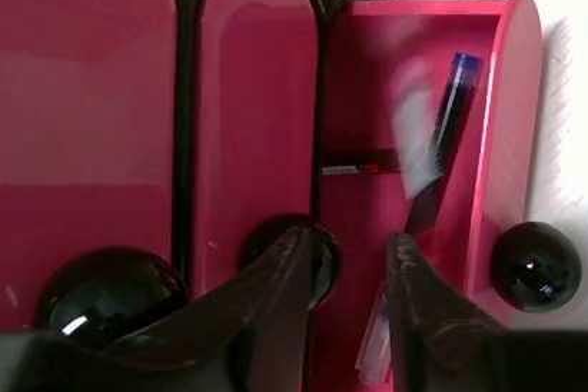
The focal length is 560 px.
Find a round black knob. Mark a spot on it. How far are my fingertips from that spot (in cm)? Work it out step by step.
Where the fingertips would meet: at (346, 244), depth ≈ 14.9 cm
Round black knob: at (535, 268), depth ≈ 17.9 cm
Forward = object depth − fingertip depth = 17.9 − 14.9 = 3.0 cm
Right of the fingertips ≈ 5.9 cm
Down from the fingertips ≈ 1.1 cm
Distance = √(forward² + right² + down²) = √(3.0² + 5.9² + 1.1²) = 6.7 cm
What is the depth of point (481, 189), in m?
0.172
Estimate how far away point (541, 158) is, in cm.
21.7
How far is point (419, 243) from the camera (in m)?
0.229
